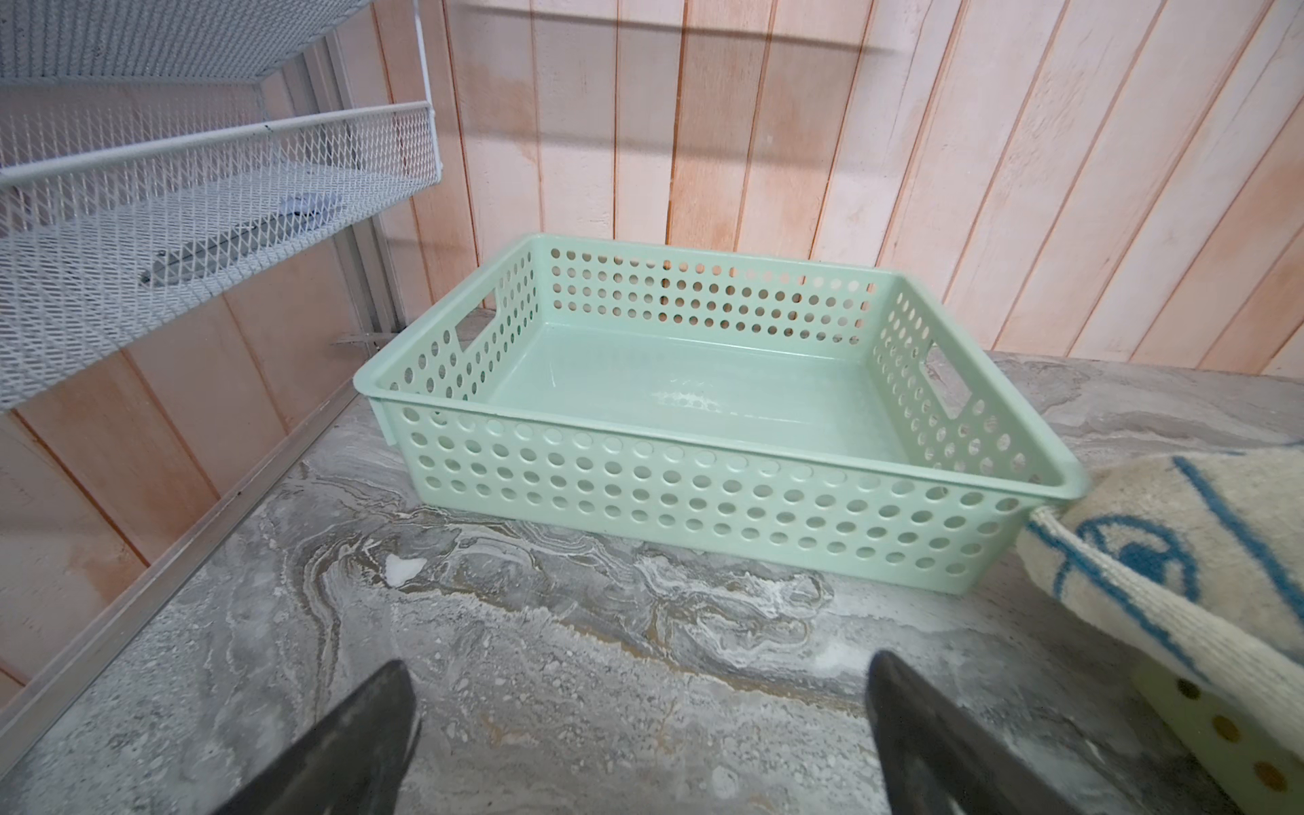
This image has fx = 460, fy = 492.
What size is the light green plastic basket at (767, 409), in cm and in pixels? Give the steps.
Physical size: about 34.0 cm
Edge pixels: (391, 342), (1074, 458)
Size in the image = sqrt((1074 - 391)^2 + (458 - 342)^2) = 693 px
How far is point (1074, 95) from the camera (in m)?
0.364
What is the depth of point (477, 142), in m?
0.405
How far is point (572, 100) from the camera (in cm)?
38.5
